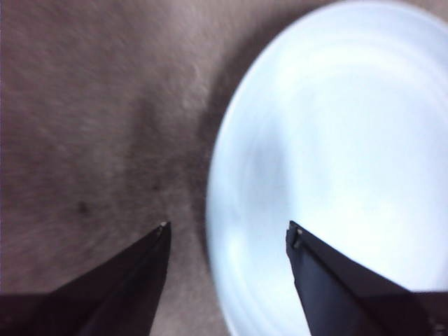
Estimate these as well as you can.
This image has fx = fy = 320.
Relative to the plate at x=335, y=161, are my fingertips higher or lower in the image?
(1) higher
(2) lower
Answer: (2) lower
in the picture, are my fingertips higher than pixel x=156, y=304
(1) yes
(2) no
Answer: (1) yes
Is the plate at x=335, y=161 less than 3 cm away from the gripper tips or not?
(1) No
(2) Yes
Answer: (1) No
